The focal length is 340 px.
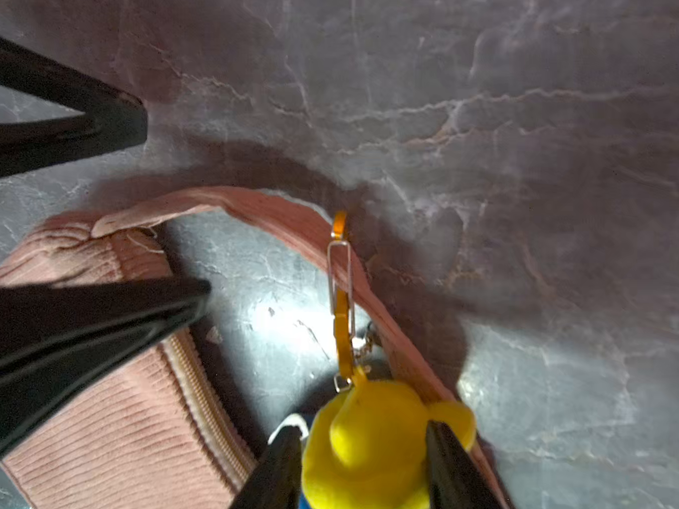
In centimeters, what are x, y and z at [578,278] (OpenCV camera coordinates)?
(8.1, 0.8, 10.9)

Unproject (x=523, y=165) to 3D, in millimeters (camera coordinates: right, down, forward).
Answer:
(61, -27, 107)

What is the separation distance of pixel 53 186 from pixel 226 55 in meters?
0.110

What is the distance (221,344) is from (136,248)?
53 millimetres

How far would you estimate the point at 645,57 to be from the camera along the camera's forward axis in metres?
0.092

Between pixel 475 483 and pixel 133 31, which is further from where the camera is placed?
pixel 133 31

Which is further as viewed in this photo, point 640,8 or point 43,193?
point 43,193

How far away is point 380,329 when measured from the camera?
12.1 cm

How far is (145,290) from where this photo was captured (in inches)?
3.15

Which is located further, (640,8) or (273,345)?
(273,345)

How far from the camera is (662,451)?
0.113 m

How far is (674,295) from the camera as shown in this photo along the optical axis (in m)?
0.102

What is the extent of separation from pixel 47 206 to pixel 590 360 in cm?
24.5

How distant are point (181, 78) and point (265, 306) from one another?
0.302 feet

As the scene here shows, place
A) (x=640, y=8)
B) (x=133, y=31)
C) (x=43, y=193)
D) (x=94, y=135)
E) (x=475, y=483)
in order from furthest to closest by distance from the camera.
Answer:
(x=43, y=193)
(x=133, y=31)
(x=94, y=135)
(x=640, y=8)
(x=475, y=483)

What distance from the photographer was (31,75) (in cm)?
9.5

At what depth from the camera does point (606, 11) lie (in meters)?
0.092

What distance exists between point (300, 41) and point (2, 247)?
0.627ft

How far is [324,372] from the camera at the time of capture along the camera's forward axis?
5.80 inches

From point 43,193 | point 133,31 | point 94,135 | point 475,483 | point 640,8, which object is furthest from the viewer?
point 43,193

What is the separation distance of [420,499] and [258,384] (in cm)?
9.2

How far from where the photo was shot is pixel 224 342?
0.525 ft

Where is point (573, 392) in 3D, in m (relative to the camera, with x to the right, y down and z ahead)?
(0.085, 0.047, 0.118)
